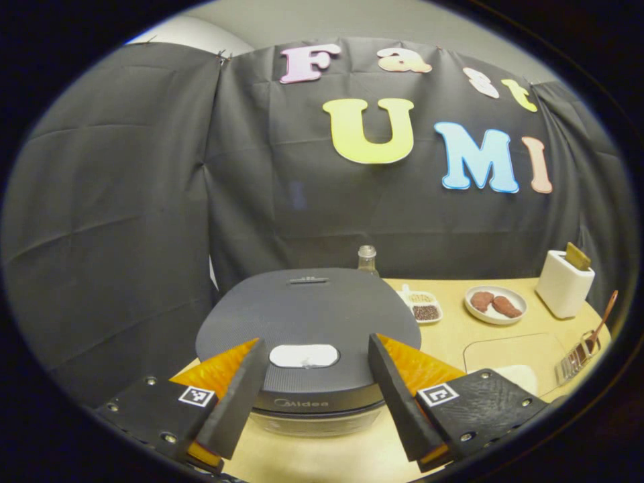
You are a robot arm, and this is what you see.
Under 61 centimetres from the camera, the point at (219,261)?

nope

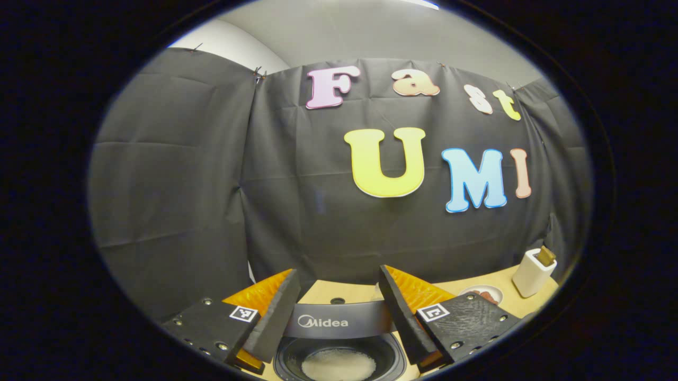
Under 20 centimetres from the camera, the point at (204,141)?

nope

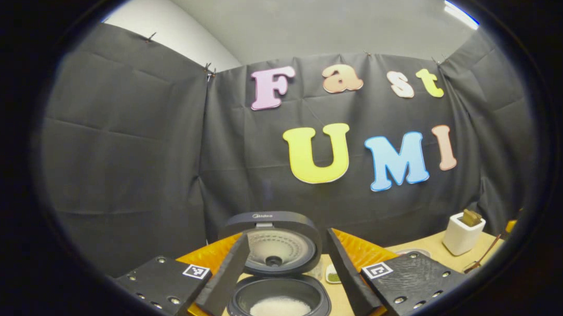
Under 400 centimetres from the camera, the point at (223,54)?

yep

